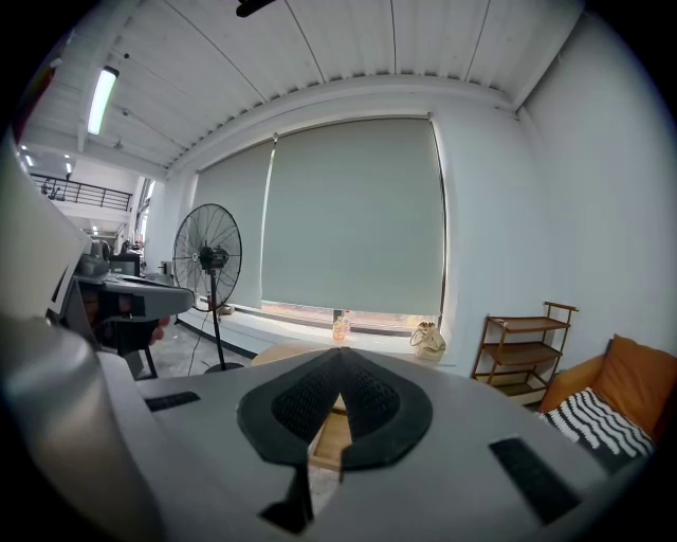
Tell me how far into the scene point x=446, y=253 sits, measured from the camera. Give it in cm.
About 117.6 cm.
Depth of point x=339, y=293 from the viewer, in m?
About 1.401 m.
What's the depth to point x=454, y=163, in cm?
About 96.1 cm.
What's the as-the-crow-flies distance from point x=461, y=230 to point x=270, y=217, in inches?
About 68.4 in.
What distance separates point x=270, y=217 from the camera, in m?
About 1.558 m.
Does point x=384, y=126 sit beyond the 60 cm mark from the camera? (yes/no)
Yes.
